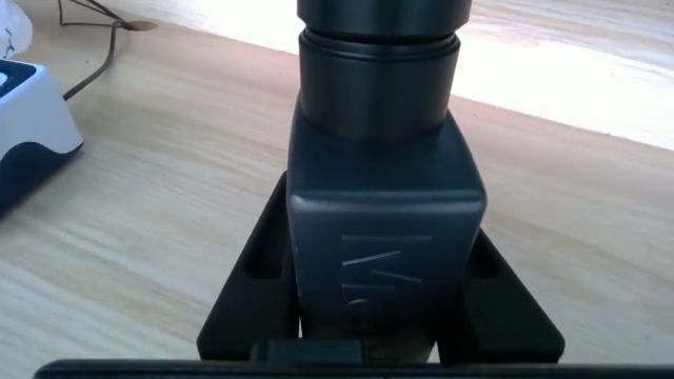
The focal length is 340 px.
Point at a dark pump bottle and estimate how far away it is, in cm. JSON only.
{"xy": [387, 199], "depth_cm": 5.9}
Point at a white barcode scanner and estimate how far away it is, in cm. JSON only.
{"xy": [40, 137], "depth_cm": 22.8}
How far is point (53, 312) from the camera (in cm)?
17.1
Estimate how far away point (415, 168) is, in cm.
6.4
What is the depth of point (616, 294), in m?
0.215
